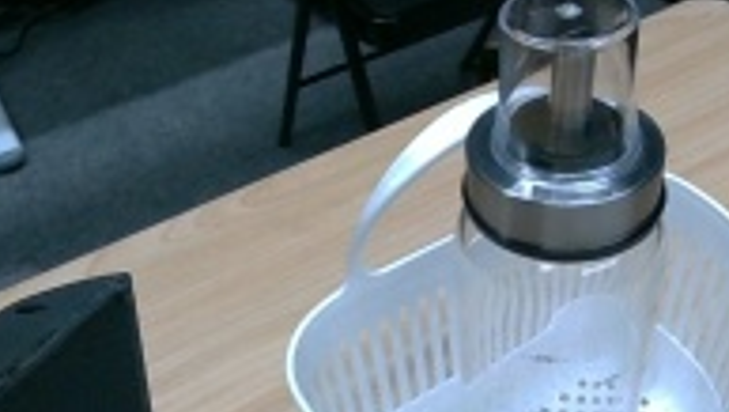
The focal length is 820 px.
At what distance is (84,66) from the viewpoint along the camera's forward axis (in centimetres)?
191.2

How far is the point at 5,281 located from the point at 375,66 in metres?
0.799

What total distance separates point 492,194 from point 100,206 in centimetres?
141.0

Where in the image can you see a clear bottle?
(557, 300)

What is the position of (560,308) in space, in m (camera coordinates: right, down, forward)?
(0.050, 0.026, 0.202)

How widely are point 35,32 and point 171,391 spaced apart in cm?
187.2

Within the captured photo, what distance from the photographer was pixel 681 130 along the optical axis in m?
0.481

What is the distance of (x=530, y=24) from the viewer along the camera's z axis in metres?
0.178

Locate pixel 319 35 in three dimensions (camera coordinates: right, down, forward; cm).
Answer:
(-8.7, -35.3, 180.6)

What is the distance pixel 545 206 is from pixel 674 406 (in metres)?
0.178

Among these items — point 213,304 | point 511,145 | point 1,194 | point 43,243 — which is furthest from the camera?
point 1,194

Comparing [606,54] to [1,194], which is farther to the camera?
[1,194]

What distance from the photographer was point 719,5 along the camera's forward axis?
59.1 centimetres

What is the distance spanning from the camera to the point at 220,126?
1.670 m

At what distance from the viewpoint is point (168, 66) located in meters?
1.873

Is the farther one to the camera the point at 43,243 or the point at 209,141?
the point at 209,141

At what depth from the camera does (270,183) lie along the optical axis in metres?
0.488

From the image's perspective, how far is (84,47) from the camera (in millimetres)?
1983
